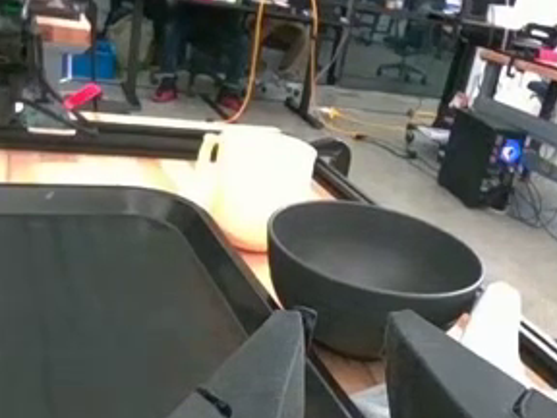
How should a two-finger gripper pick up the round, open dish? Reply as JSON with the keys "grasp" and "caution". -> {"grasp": "pinch the rim with one finger inside and one outside", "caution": "keep it level and avoid bumping the items beside it"}
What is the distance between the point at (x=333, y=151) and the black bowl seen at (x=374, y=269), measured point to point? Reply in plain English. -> The black bowl seen at (x=374, y=269) lies at a distance from the point at (x=333, y=151) of about 1.2 feet.
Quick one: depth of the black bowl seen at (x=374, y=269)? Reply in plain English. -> The black bowl seen at (x=374, y=269) is at a depth of 1.6 feet.
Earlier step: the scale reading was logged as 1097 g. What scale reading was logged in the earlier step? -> 1097 g
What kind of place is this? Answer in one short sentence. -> It looks like an indoor lab or workshop with desks and cables on the floor.
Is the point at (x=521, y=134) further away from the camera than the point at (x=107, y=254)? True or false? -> true
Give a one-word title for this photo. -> Workshop
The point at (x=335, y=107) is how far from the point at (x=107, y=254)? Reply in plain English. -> distance from the point at (x=107, y=254) to the point at (x=335, y=107) is roughly 16.5 feet
